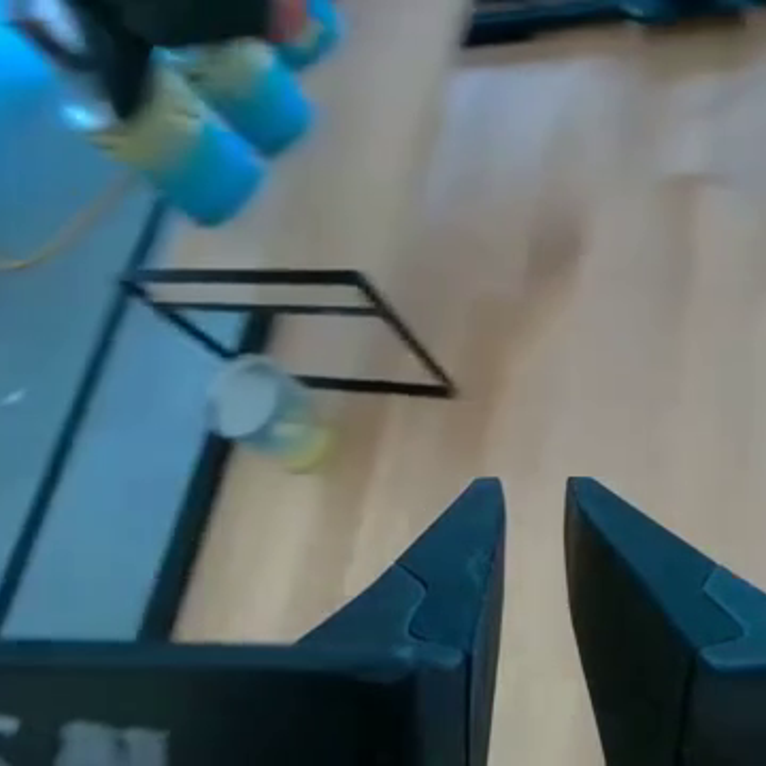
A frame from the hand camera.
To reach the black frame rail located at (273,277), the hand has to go left.
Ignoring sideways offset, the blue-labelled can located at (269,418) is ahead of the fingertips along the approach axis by 14.7 in.
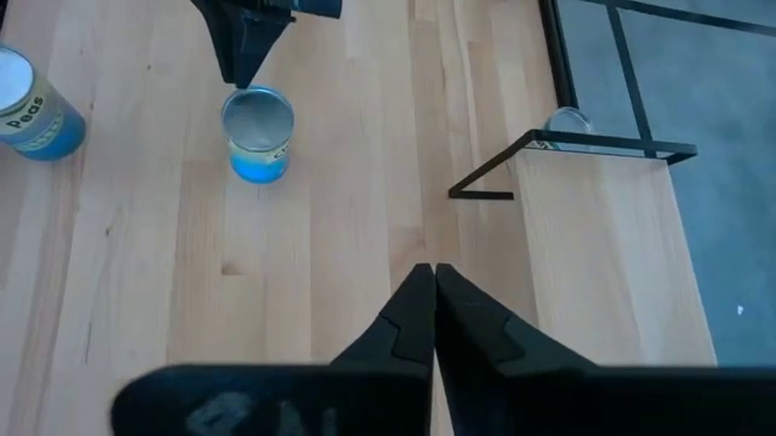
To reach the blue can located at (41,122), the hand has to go left.
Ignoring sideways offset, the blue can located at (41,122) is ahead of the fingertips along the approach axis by 10.6 in.
